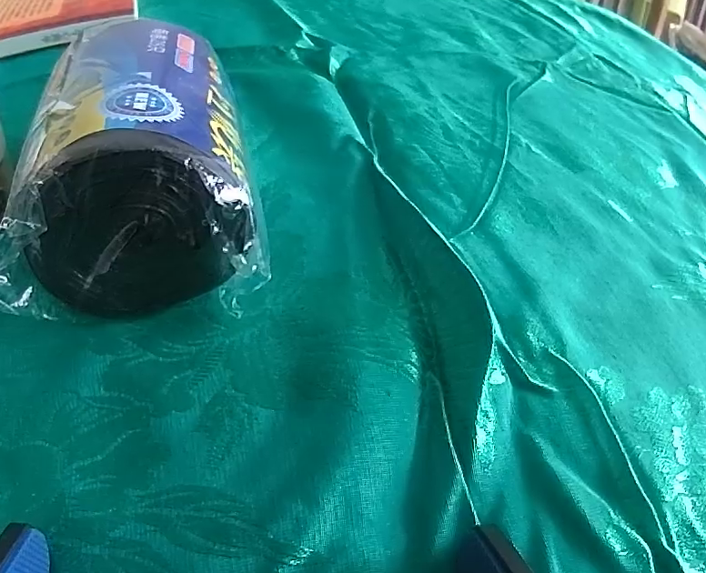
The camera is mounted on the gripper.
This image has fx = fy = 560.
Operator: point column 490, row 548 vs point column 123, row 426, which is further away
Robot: Point column 123, row 426
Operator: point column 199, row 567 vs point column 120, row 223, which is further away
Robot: Point column 120, row 223
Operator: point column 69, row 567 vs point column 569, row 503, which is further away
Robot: Point column 569, row 503
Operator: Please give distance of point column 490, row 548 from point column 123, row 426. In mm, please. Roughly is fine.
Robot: 89 mm
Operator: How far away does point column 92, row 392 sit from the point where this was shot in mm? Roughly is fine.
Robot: 130 mm
